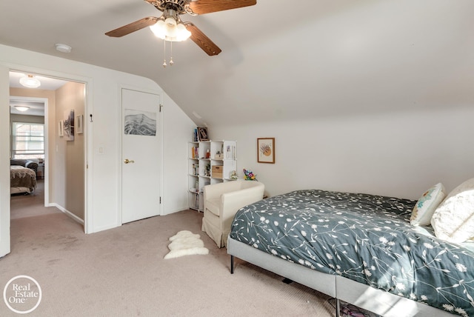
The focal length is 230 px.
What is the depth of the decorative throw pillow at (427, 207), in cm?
167.0
